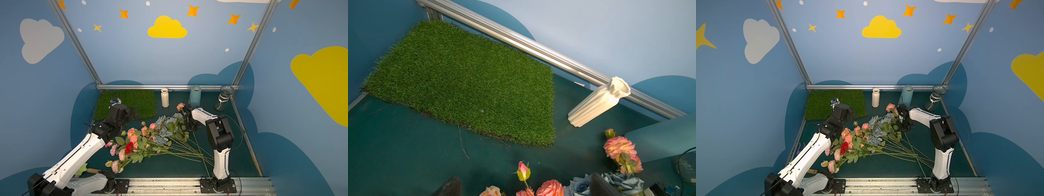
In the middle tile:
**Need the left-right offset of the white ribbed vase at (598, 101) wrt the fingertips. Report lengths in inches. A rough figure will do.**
That's 7 in to the right.

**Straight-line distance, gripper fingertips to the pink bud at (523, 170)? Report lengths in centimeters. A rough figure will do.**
19 cm in a straight line.

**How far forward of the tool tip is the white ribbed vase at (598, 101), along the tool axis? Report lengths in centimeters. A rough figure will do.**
About 22 cm.

